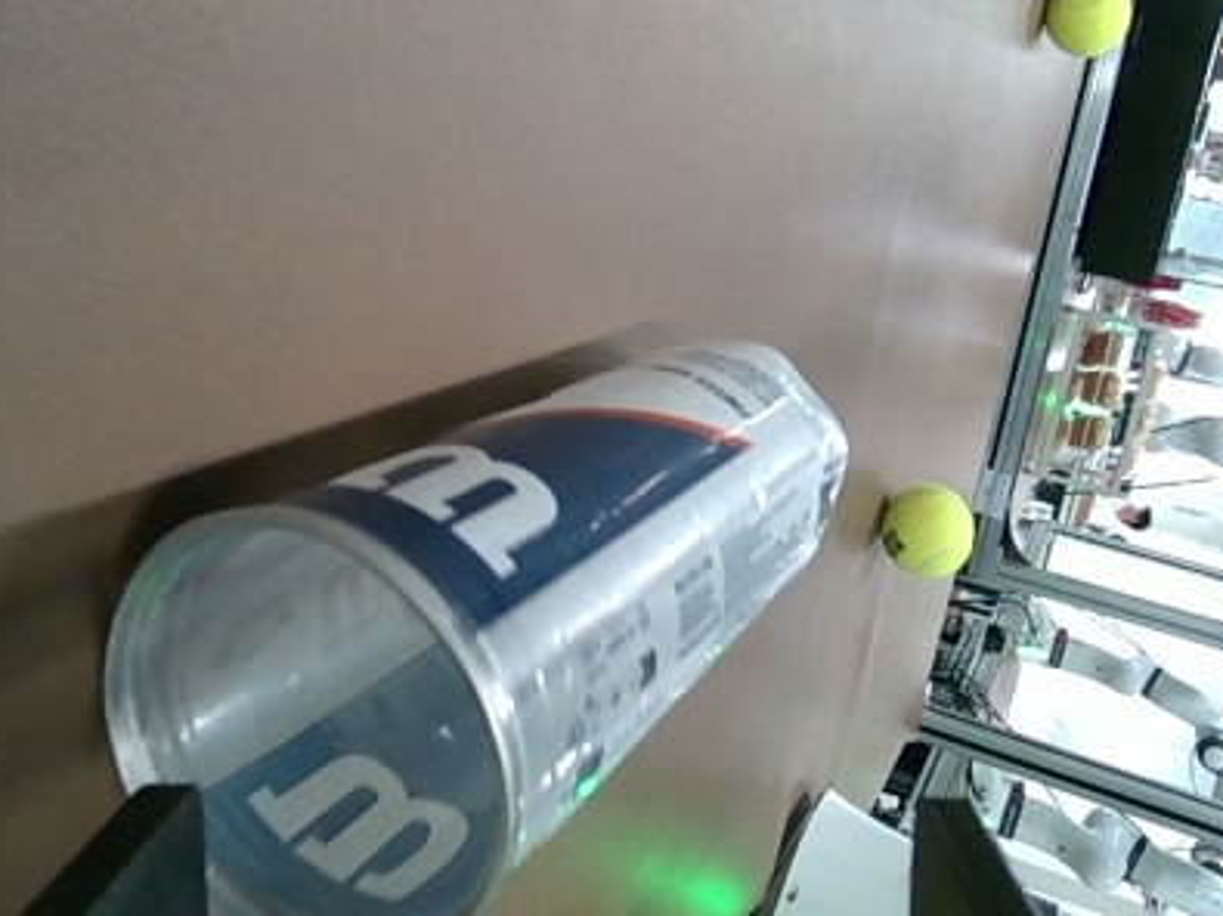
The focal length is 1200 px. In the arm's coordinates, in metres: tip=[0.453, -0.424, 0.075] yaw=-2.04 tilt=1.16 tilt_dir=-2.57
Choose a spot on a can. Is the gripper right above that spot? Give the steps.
Can: pixel (400, 660)
Going straight down, the gripper lands at: (160, 693)
Offset right in the picture ≈ 0.024 m
Offset up in the picture ≈ -0.003 m
Picture right, in the arm's axes = (cos(yaw), sin(yaw)) = (cos(-2.04), sin(-2.04)) = (-0.452, -0.892)
Picture up, in the arm's axes = (-sin(yaw), cos(yaw)) = (0.892, -0.452)
Move = offset right × picture right + offset up × picture up = 0.024 × (-0.452, -0.892) + (-0.003) × (0.892, -0.452) = (-0.014, -0.020) m
Goal = tip + move = (0.453, -0.424) + (-0.014, -0.020) = (0.439, -0.444) m
Distance to move = √((-0.014)² + (-0.020)²) = 0.024 m
Lined up (within 0.02 m)? 0.024 ≥ 0.02, so no
